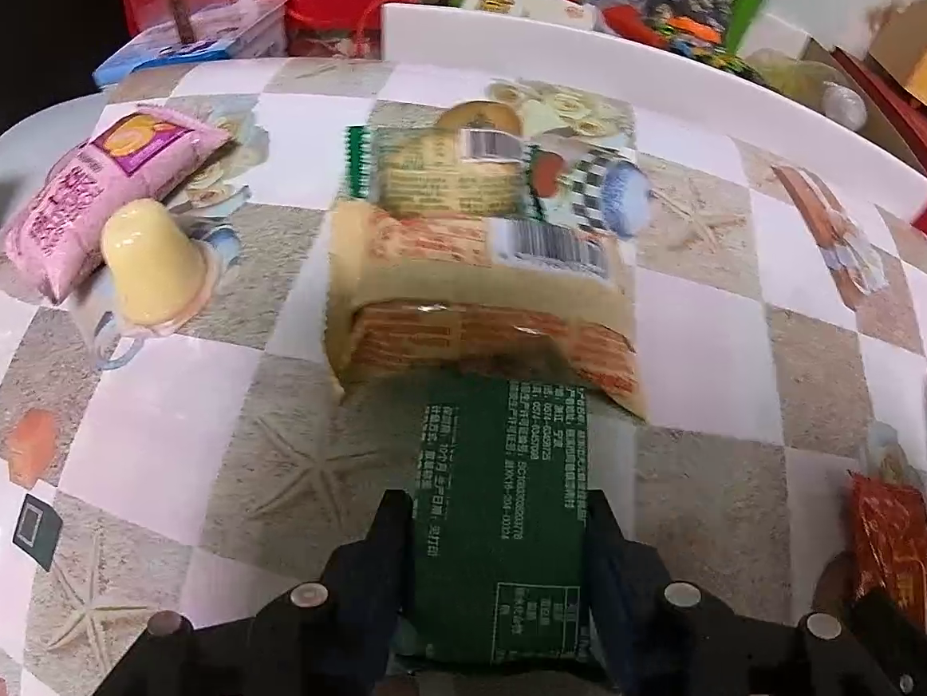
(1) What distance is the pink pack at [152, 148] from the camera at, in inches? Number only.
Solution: 5.8
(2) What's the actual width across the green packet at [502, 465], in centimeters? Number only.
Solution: 3.8
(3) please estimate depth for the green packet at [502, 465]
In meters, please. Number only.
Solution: 0.112
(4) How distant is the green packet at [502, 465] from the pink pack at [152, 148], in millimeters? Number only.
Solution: 183
